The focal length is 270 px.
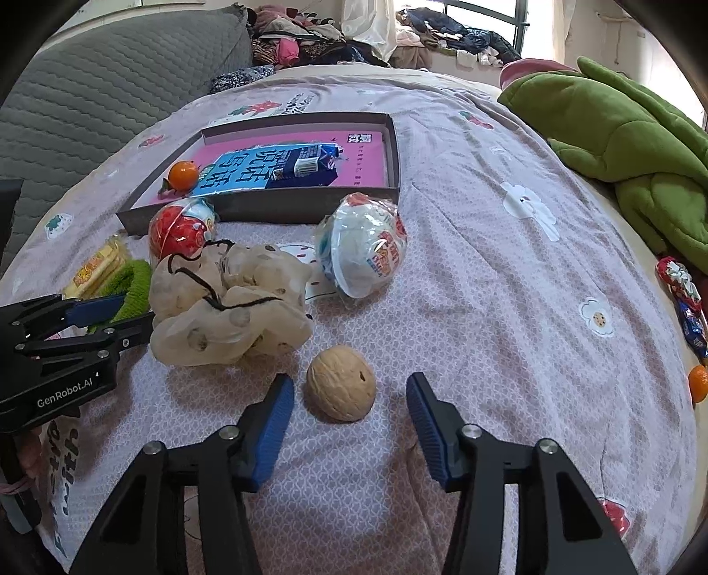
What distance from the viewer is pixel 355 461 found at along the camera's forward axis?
0.108 meters

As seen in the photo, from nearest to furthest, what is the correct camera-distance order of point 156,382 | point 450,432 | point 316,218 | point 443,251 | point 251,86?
point 450,432, point 156,382, point 443,251, point 316,218, point 251,86

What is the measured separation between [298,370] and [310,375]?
0.017 m

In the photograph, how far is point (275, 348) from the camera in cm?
9.8

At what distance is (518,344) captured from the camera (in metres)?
0.137

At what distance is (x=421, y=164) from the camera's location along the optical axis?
0.274 m

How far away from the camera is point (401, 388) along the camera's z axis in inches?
5.12

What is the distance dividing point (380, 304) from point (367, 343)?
0.086 ft

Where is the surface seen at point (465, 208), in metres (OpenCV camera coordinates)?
(0.104, -0.092, 0.222)

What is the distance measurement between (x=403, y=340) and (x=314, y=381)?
0.055m

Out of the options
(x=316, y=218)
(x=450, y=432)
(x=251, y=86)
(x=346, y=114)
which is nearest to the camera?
(x=450, y=432)

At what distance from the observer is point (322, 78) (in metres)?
0.592

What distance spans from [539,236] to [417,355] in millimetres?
176

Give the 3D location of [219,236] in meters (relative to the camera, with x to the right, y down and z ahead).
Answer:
(-0.110, -0.061, 0.202)

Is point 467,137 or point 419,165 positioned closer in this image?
point 419,165

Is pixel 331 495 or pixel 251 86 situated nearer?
pixel 331 495

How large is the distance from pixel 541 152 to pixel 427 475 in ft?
1.605

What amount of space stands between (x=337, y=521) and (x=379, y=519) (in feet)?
0.060

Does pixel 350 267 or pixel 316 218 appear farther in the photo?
pixel 316 218

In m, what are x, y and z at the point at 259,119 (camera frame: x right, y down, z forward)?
(-0.138, -0.287, 0.320)

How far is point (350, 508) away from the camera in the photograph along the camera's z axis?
0.095 m

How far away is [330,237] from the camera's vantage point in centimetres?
13.3

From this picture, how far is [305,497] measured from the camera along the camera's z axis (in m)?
0.097
